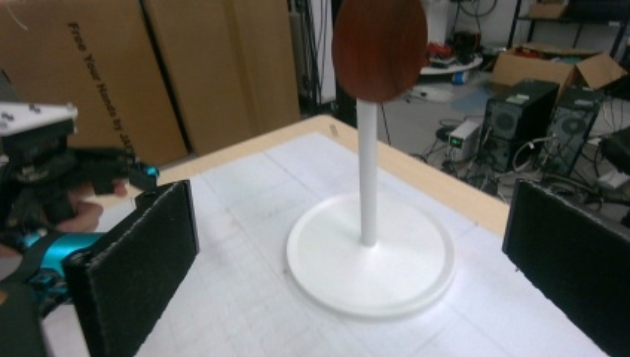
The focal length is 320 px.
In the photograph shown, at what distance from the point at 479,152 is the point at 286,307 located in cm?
157.4

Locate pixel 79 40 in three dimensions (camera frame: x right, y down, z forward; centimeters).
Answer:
(-112.1, -65.2, 152.4)

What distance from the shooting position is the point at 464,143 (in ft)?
5.321

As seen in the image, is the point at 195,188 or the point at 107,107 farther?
the point at 107,107

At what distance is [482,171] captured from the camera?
5.182 ft

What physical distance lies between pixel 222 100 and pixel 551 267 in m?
1.997

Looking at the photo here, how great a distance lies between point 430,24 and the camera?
9.048 ft

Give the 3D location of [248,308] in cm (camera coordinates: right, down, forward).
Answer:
(-7.3, 14.4, 35.6)

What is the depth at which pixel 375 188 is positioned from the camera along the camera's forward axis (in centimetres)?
35.9

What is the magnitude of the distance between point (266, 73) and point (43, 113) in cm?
182.0

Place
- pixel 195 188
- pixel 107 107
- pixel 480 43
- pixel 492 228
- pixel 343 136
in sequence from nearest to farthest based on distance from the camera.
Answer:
pixel 492 228 < pixel 195 188 < pixel 343 136 < pixel 107 107 < pixel 480 43

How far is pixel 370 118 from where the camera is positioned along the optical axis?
0.311m

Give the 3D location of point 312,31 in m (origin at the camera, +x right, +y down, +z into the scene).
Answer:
(-0.010, -0.603, 1.330)

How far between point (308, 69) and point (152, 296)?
229.5 centimetres

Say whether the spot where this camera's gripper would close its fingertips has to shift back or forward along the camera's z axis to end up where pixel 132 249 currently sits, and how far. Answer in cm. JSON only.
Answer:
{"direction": "back", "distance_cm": 4.9}

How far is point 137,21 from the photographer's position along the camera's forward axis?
5.348 feet

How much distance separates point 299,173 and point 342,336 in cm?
31.1

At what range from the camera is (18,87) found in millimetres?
1470

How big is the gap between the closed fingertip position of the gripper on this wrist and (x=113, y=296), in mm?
73

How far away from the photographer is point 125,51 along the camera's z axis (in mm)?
1652

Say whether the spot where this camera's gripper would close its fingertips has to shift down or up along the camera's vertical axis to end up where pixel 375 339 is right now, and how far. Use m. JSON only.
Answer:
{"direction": "down", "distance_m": 0.151}

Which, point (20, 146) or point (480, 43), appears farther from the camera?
point (480, 43)

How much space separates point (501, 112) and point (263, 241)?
1.435 m

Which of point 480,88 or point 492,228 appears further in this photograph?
point 480,88

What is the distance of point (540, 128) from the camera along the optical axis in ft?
5.130

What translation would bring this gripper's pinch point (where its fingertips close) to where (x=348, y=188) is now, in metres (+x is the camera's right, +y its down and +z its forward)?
(0.045, 0.010, 0.415)

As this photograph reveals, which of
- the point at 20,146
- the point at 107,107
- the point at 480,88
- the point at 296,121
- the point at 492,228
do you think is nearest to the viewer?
the point at 20,146
